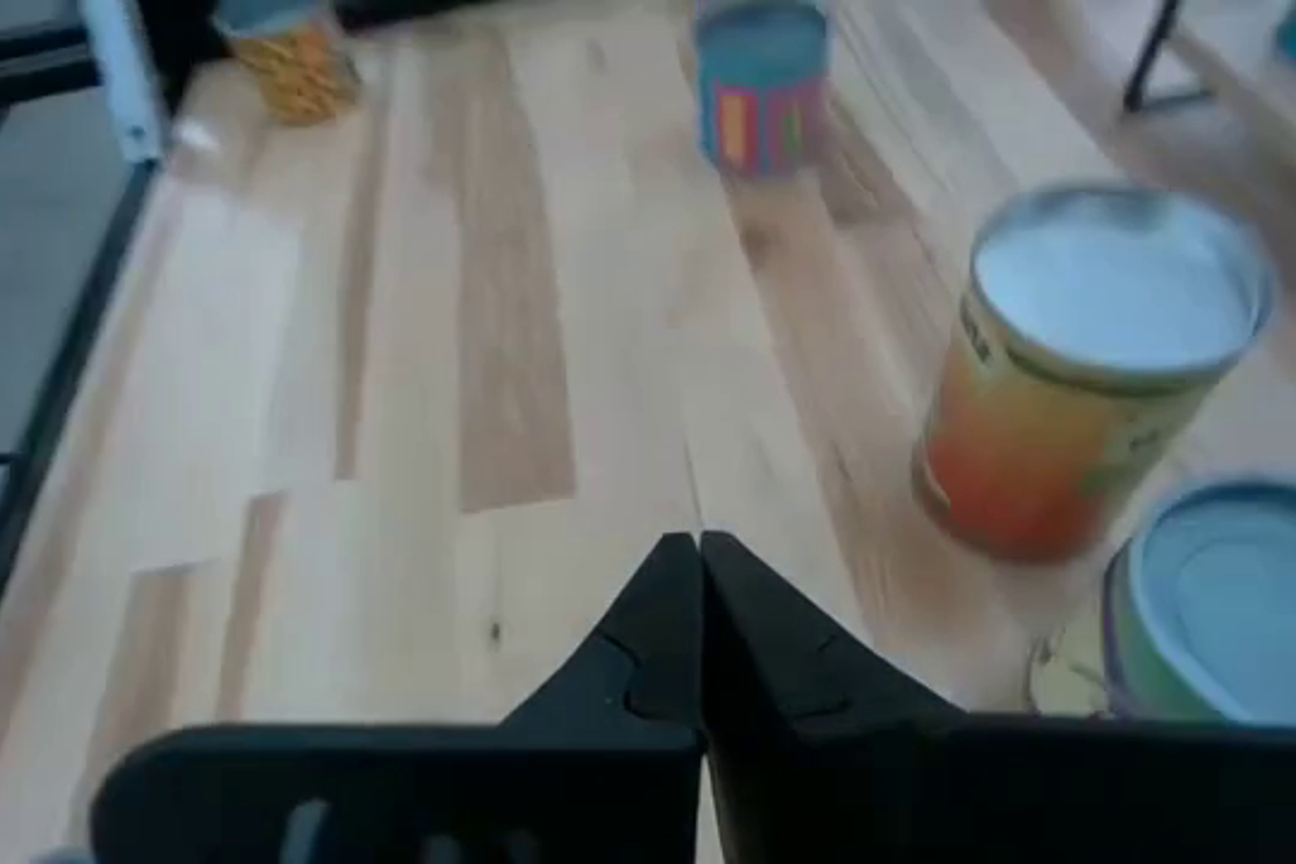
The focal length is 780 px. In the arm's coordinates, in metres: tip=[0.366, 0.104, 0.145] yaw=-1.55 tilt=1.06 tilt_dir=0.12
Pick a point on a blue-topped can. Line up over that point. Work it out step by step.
Blue-topped can: pixel (762, 39)
Where the gripper would land: (738, 825)
Error right in the image ≈ 0.046 m
Error up in the image ≈ 0.315 m
Image right, in the arm's axes = (cos(yaw), sin(yaw)) = (cos(-1.55), sin(-1.55)) = (0.021, -1.000)
Image up, in the arm's axes = (-sin(yaw), cos(yaw)) = (1.000, 0.021)
Move = error right · image right + error up · image up = 0.046 · (0.021, -1.000) + 0.315 · (1.000, 0.021) = (0.316, -0.039) m
Target = tip + move = (0.366, 0.104) + (0.316, -0.039) = (0.682, 0.065) m
Distance to move = √(0.316² + (-0.039)²) = 0.318 m
Lined up before moving (within 0.02 m)? 0.318 ≥ 0.02, so no
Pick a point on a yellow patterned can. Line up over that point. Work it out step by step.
Yellow patterned can: pixel (1114, 313)
Where the gripper would land: (738, 825)
Error right in the image ≈ 0.106 m
Error up in the image ≈ 0.090 m
Image right, in the arm's axes = (cos(yaw), sin(yaw)) = (cos(-1.55), sin(-1.55)) = (0.021, -1.000)
Image up, in the arm's axes = (-sin(yaw), cos(yaw)) = (1.000, 0.021)
Move = error right · image right + error up · image up = 0.106 · (0.021, -1.000) + 0.090 · (1.000, 0.021) = (0.092, -0.104) m
Target = tip + move = (0.366, 0.104) + (0.092, -0.104) = (0.458, 0.000) m
Distance to move = √(0.092² + (-0.104)²) = 0.139 m
Lined up before moving (within 0.02 m)? 0.139 ≥ 0.02, so no
